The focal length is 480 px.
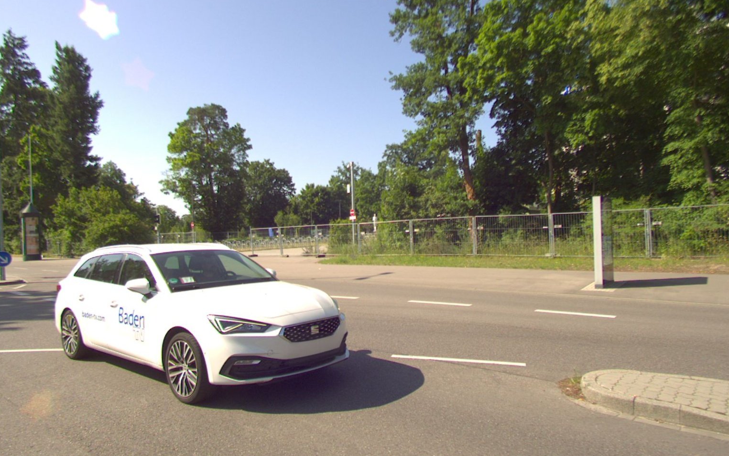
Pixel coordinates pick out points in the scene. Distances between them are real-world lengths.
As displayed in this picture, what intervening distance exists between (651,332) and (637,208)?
49.7 ft

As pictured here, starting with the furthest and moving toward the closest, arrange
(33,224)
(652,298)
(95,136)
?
1. (95,136)
2. (33,224)
3. (652,298)

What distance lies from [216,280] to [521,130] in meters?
24.6

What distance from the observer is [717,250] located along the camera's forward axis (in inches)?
716

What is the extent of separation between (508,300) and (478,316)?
2.58 m

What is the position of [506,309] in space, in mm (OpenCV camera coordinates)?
(2929, 1644, 10104)

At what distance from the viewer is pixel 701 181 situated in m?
19.7

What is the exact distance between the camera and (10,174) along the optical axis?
2357 inches

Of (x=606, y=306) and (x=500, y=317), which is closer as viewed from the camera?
(x=500, y=317)

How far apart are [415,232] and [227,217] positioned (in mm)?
52400

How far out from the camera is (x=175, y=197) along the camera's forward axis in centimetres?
7645

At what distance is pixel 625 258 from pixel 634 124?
1109 cm

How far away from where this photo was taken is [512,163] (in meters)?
27.7

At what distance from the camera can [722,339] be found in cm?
698

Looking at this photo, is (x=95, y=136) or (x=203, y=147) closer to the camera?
(x=95, y=136)

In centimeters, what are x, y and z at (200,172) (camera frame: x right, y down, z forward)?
(-2380, -790, 6771)

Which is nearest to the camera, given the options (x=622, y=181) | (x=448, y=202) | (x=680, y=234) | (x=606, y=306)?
(x=606, y=306)

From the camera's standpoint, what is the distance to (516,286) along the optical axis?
1412 cm

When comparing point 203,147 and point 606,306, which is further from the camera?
point 203,147

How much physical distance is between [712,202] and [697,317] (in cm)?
1423

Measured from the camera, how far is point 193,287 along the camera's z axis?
5.12 meters

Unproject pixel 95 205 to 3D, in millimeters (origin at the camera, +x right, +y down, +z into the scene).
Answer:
(-26678, -2128, 45623)

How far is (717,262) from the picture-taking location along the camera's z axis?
1663 cm
